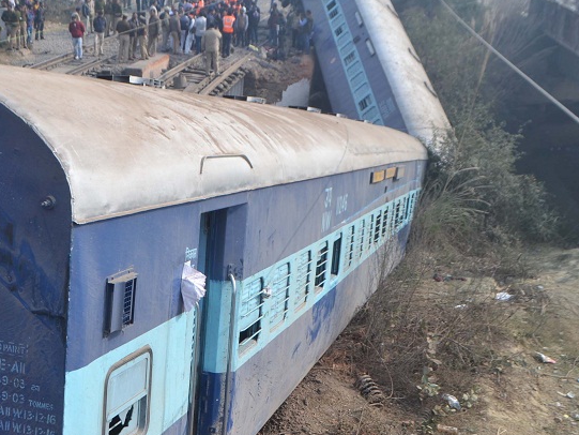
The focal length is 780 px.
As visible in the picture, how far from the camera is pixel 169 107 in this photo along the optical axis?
16.8ft

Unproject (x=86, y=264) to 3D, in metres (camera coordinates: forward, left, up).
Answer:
(3.35, 0.89, -0.20)

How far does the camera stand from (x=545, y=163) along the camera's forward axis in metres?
29.0

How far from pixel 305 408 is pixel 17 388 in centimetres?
519

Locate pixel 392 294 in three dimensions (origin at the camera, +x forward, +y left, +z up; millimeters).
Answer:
(10211, -1330, -997)

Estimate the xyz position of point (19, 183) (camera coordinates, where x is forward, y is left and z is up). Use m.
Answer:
(3.28, 1.16, 0.14)

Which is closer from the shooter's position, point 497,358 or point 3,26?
point 497,358

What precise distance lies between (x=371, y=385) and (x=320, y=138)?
323 cm

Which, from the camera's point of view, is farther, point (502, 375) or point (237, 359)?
point (502, 375)

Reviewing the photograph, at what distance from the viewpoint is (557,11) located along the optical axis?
113 feet

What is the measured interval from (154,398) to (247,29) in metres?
27.2

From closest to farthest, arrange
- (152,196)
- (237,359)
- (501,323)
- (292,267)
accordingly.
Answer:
(152,196) < (237,359) < (292,267) < (501,323)

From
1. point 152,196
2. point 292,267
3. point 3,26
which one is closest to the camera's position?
point 152,196

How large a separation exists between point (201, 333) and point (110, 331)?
5.48ft

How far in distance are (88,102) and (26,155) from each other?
905 mm

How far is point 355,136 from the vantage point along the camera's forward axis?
9120mm

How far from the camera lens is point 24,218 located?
10.7 feet

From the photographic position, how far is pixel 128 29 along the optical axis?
73.9 ft

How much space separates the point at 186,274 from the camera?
14.5ft

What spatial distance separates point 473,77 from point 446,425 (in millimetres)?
20237

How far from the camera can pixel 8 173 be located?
3298mm

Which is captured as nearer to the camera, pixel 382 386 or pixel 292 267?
pixel 292 267

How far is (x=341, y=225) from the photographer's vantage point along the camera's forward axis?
8396 millimetres
